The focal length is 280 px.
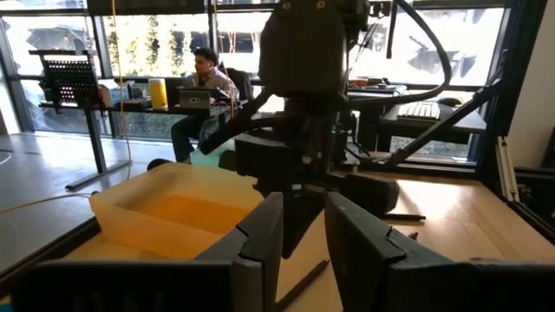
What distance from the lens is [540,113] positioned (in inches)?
97.56

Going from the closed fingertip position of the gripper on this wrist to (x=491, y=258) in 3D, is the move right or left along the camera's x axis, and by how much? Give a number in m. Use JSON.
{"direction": "right", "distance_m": 0.302}

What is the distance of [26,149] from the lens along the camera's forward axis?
3630mm

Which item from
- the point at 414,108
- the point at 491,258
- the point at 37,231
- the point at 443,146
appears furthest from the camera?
the point at 37,231

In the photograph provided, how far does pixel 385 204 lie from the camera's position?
8.93 inches

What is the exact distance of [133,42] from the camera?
11.083 feet

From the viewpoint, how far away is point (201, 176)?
1.846 feet

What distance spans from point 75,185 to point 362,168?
2.872m

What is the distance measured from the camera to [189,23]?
3.201 meters

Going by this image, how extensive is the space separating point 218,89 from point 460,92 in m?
2.524

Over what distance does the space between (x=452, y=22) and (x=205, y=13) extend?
2.588 m

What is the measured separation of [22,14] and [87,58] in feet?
8.470

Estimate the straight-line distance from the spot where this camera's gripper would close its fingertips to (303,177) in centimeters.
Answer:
11.4

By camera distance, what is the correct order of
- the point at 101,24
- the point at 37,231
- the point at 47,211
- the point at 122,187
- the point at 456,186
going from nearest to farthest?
the point at 122,187 → the point at 456,186 → the point at 37,231 → the point at 47,211 → the point at 101,24

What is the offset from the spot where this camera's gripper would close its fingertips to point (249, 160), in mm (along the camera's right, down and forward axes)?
(-35, -18, 113)

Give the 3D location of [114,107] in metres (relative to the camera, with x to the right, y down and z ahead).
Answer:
(-1.280, -0.402, 2.149)

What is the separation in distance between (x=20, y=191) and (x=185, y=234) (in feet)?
10.146

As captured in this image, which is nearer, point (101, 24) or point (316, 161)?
point (316, 161)

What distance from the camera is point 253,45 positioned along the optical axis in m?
3.164

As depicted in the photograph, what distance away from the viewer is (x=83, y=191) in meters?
2.576

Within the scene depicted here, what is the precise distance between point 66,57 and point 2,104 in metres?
2.914

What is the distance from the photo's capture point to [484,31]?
2.764 m

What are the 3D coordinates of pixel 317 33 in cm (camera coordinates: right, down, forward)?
(2.6, -8.7, 19.4)

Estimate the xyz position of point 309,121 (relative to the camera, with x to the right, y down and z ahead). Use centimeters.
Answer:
(2.2, -2.9, 21.8)

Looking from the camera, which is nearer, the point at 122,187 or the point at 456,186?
the point at 122,187

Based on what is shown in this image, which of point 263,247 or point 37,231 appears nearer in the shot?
point 263,247

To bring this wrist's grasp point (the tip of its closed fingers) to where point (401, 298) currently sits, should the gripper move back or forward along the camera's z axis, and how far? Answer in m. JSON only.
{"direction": "back", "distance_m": 0.058}
